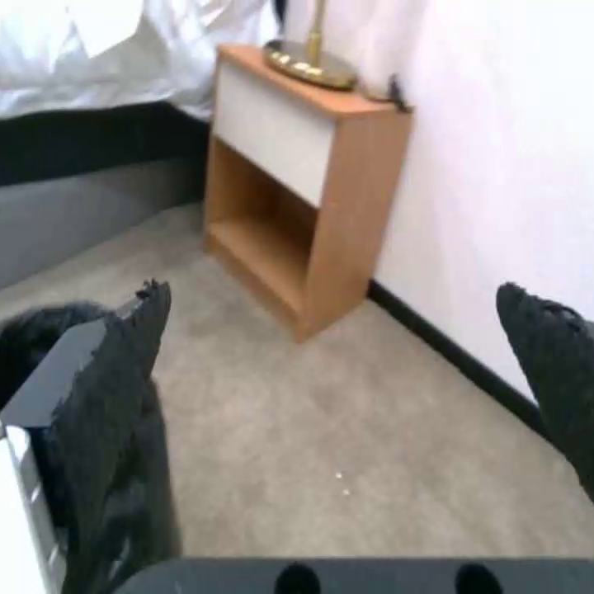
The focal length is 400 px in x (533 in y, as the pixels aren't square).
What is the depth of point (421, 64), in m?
1.00
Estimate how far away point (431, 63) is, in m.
0.98
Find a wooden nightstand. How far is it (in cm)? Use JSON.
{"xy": [306, 157], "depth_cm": 86.3}
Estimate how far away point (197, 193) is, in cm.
139.0
